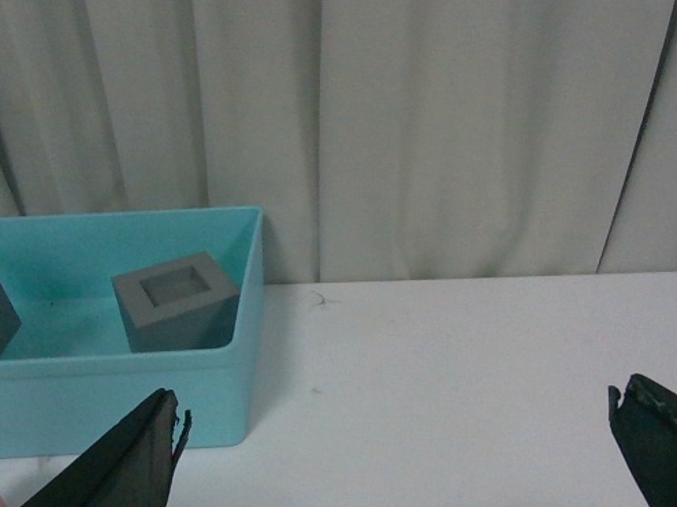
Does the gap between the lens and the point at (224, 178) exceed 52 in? Nope.
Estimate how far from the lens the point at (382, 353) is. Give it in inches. 20.4 in.
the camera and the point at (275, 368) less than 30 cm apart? Nope.
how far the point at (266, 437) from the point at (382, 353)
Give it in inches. 5.6 in.
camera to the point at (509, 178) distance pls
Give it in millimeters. 577 mm.
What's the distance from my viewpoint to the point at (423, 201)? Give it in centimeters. 58.4 cm.
